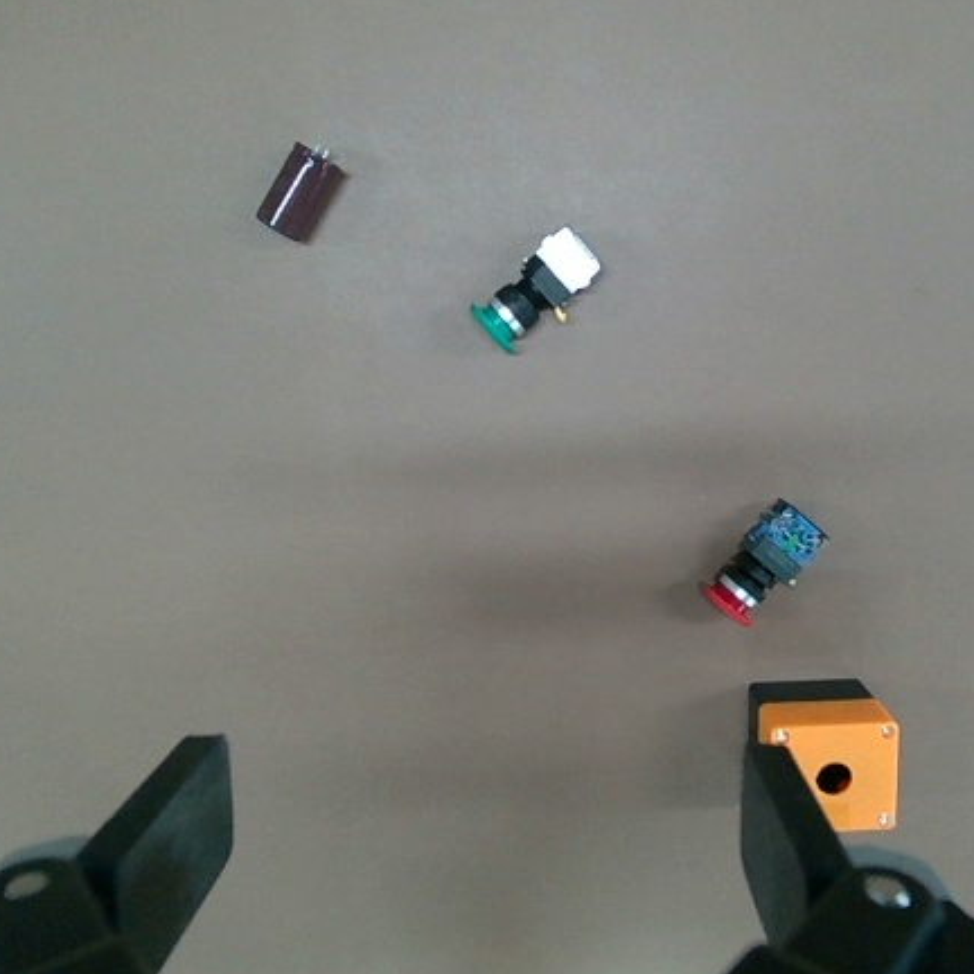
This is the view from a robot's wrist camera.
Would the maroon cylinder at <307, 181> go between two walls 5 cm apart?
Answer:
Yes
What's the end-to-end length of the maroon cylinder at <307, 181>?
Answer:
5.4 cm
